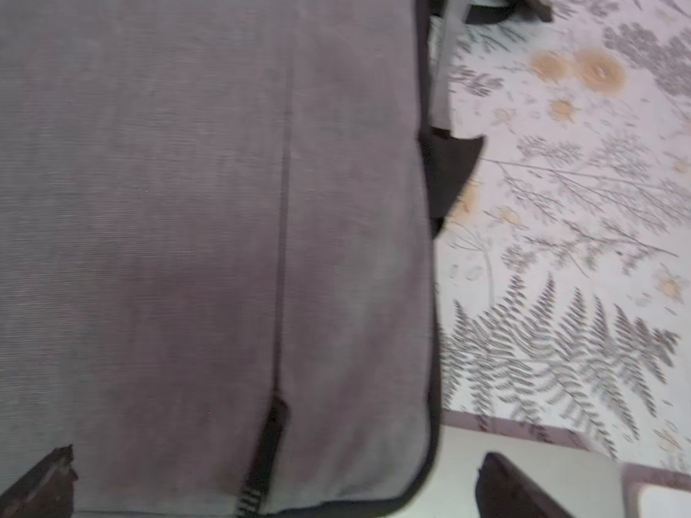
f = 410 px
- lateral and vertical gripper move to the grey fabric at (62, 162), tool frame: left: 8 cm, up: 4 cm
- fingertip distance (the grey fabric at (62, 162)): 12 cm
